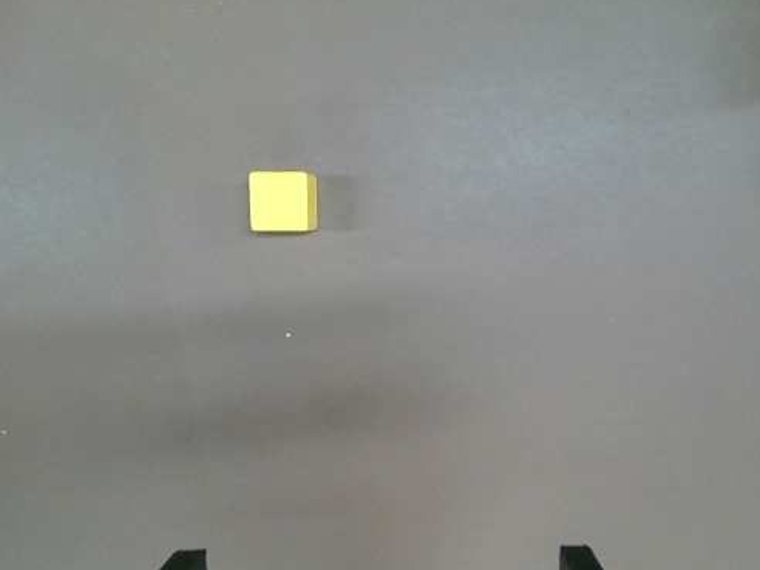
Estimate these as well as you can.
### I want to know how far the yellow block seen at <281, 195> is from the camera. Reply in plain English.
In camera coordinates, the yellow block seen at <281, 195> has a depth of 0.504 m.

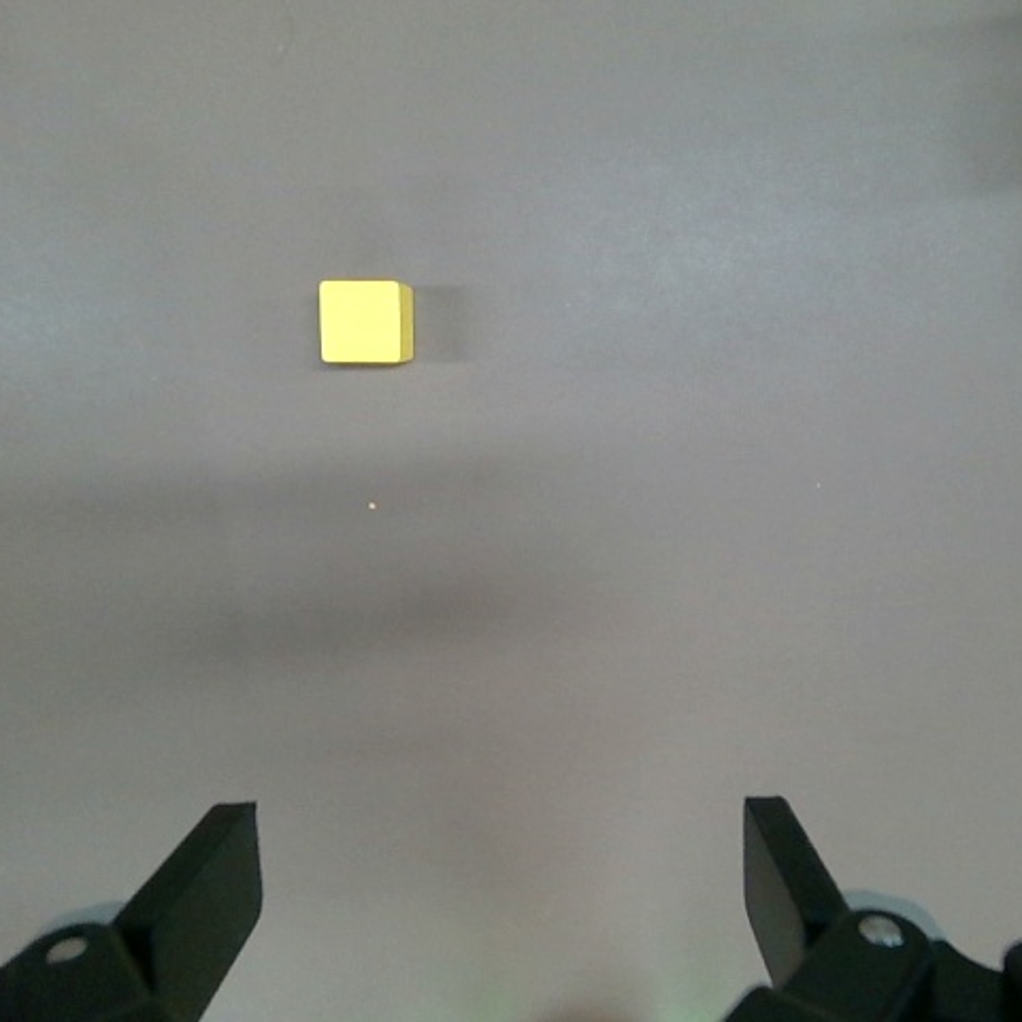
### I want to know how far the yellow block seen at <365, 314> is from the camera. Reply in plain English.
In camera coordinates, the yellow block seen at <365, 314> has a depth of 0.504 m.

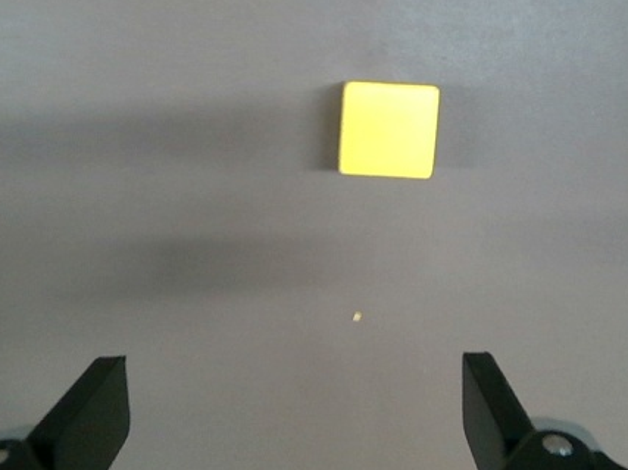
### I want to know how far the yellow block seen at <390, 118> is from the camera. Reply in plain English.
In camera coordinates, the yellow block seen at <390, 118> has a depth of 0.293 m.

